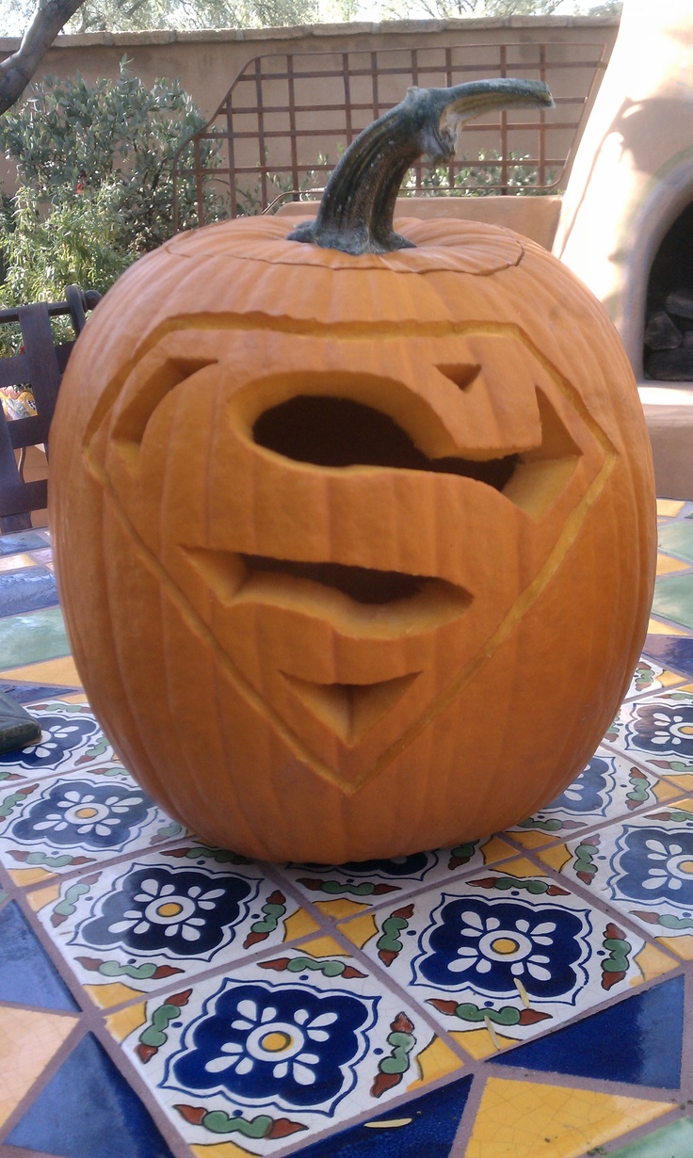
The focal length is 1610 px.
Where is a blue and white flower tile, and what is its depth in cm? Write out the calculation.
Location: (282, 1048)
Edge pixels: (132, 1058), (438, 1037)
Span in the image = sqrt((438 - 132)^2 + (1058 - 1037)^2) = 307 px
Real span ≈ 12.9 cm
Depth = focal length * real span / span in the image = 1610 * 12.9 / 307 = 67.7 cm
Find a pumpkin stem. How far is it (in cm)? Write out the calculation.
Location: (395, 155)
Edge pixels: (310, 241), (508, 79)
Span in the image = sqrt((508 - 310)^2 + (241 - 79)^2) = 256 px
Real span ≈ 12.0 cm
Depth = focal length * real span / span in the image = 1610 * 12.0 / 256 = 75.5 cm
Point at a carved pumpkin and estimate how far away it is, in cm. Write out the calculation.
Location: (352, 517)
Edge pixels: (335, 859), (376, 122)
Span in the image = sqrt((376 - 335)^2 + (859 - 122)^2) = 738 px
Real span ≈ 33.4 cm
Depth = focal length * real span / span in the image = 1610 * 33.4 / 738 = 72.9 cm
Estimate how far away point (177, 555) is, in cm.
71.6
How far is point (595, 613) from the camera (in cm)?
74.6
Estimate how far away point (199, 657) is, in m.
0.723
